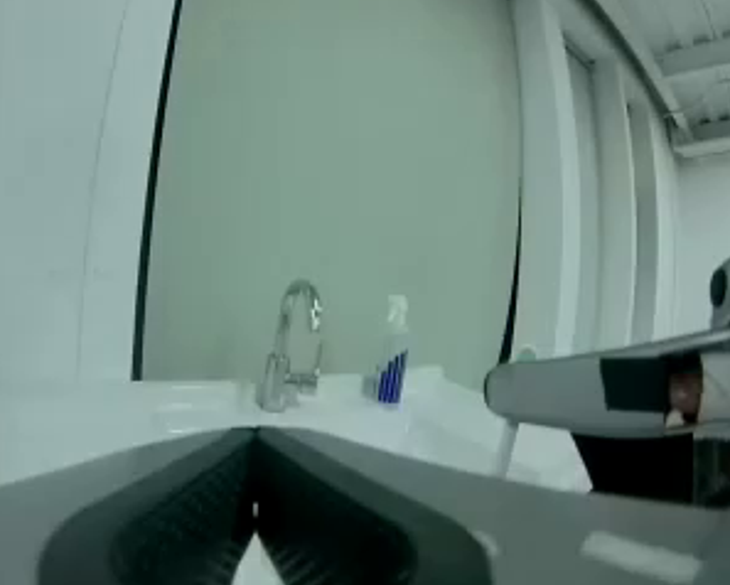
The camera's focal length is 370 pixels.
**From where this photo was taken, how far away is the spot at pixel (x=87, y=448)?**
17.2 inches, roughly.

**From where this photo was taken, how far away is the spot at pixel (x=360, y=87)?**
43.4 inches, roughly.

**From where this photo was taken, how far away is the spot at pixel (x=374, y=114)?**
45.2 inches, roughly.

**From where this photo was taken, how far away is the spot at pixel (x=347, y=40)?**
42.0 inches, roughly.

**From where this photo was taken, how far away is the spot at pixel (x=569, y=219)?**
69.5 inches, roughly.

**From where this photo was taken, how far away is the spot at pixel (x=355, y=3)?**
42.7 inches, roughly.

